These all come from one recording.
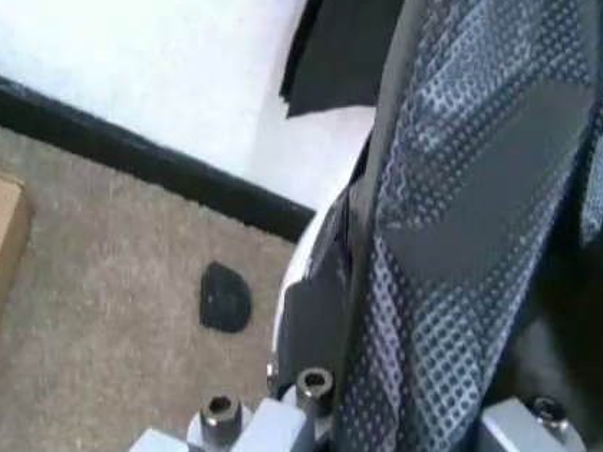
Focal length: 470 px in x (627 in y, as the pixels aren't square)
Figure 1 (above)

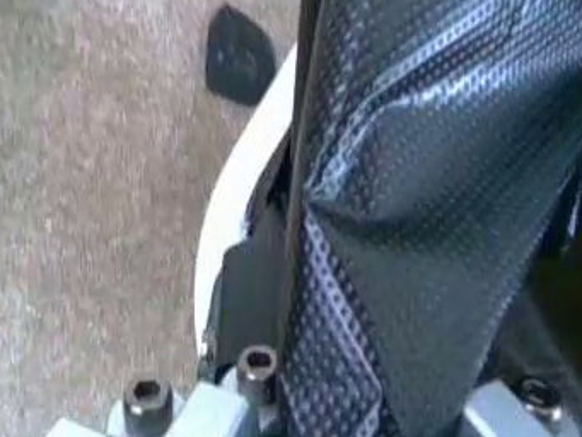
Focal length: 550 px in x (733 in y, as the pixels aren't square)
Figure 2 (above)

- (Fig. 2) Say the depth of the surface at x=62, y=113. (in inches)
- The depth is 15.2 inches.
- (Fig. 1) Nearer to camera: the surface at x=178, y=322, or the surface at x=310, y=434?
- That's the surface at x=310, y=434.
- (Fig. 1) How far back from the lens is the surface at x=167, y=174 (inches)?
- The surface at x=167, y=174 sits about 20.5 inches away.
